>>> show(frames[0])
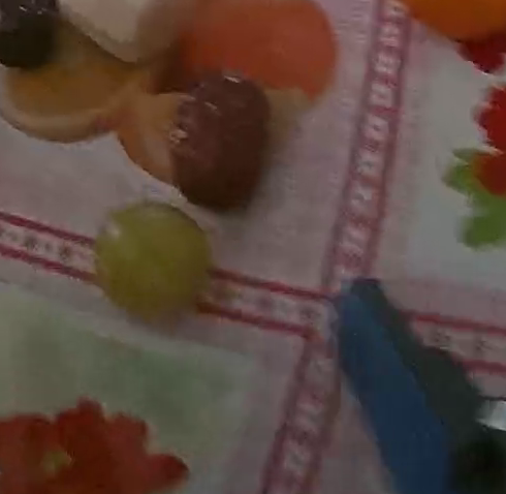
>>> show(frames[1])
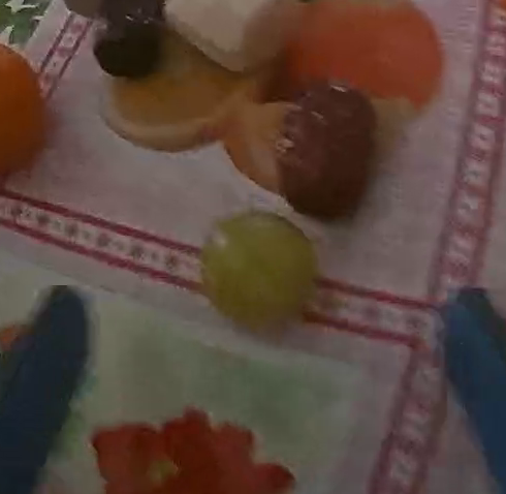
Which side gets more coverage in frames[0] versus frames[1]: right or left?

Right.

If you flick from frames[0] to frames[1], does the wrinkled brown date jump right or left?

Right.

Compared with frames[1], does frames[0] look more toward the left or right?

Right.

